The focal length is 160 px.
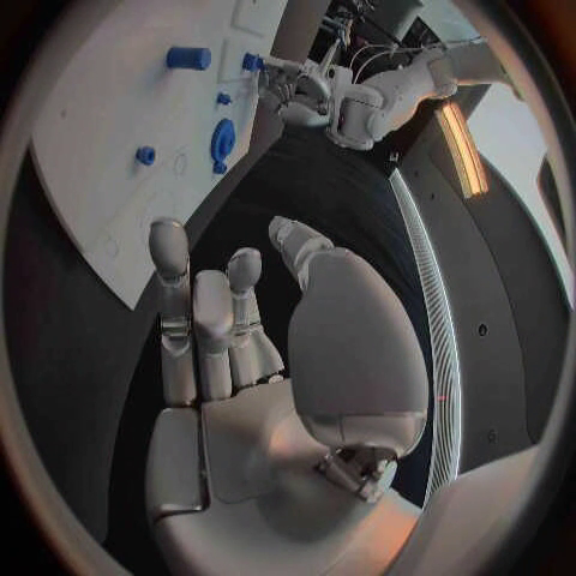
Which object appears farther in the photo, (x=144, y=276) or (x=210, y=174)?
(x=210, y=174)

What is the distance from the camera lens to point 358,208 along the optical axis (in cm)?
137.2

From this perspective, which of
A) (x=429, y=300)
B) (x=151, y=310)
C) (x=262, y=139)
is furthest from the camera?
(x=429, y=300)

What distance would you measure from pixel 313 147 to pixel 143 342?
2.039 metres

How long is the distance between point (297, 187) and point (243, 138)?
0.987m

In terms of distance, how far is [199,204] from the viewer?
0.915 ft

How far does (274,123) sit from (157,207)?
0.543 metres

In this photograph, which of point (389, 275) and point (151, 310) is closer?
point (151, 310)

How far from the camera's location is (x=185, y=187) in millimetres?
197

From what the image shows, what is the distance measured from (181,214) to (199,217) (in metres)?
0.087

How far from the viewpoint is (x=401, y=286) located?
119.5 centimetres

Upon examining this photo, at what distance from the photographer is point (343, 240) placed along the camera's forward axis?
44.86 inches

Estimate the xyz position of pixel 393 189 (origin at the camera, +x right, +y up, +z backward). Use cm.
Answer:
(169.0, 122.7, -198.1)

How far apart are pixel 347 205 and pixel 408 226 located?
1027 mm

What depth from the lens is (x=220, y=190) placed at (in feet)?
1.118

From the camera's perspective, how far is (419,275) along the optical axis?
1.359m

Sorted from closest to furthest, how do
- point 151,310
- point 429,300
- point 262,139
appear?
point 151,310 → point 262,139 → point 429,300

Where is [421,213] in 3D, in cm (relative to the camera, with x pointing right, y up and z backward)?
(165.6, 72.3, -143.6)

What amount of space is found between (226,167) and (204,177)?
0.046 metres

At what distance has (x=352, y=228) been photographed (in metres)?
1.227

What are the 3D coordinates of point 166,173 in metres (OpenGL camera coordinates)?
(-0.140, 0.110, -0.145)

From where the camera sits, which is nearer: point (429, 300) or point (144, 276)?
point (144, 276)

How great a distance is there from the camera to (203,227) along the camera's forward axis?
331 millimetres
